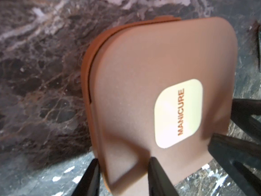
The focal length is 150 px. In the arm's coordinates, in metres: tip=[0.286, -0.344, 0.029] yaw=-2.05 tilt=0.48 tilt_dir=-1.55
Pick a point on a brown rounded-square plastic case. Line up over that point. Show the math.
Brown rounded-square plastic case: pixel (144, 66)
Going straight down, the gripper lands at: (123, 165)
Offset right in the image ≈ 0.008 m
Offset up in the image ≈ 0.059 m
Image right, in the arm's axes = (cos(yaw), sin(yaw)) = (cos(-2.05), sin(-2.05)) = (-0.461, -0.887)
Image up, in the arm's axes = (-sin(yaw), cos(yaw)) = (0.887, -0.461)
Move = offset right × image right + offset up × image up = 0.008 × (-0.461, -0.887) + 0.059 × (0.887, -0.461) = (0.049, -0.034) m
Goal = tip + move = (0.286, -0.344) + (0.049, -0.034) = (0.335, -0.378) m
Distance to move = √(0.049² + (-0.034)²) = 0.060 m
Already lined up (within 0.02 m)? 0.060 ≥ 0.02, so no
